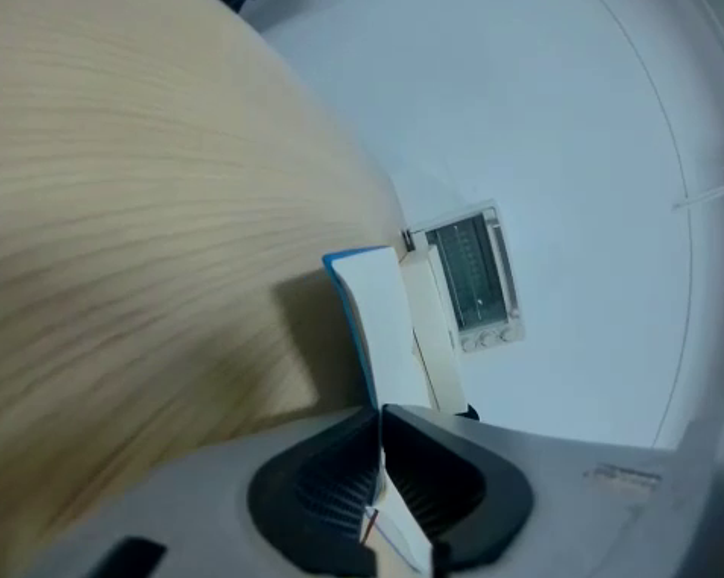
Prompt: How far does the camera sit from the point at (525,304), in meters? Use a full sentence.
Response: Measured from the camera, the point at (525,304) is 0.80m away.

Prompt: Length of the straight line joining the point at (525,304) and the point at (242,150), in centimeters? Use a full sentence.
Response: The 3D distance between the point at (525,304) and the point at (242,150) comes to 101cm.

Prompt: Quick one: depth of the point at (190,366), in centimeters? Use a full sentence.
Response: Seen from the camera, the point at (190,366) lies at a depth of 7cm.

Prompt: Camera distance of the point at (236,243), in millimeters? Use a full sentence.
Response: In camera coordinates, the point at (236,243) has a depth of 101mm.

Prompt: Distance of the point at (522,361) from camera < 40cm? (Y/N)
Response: N.

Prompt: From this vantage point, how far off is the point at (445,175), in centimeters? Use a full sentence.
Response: From the viewpoint of this photo, the point at (445,175) is 76cm away.

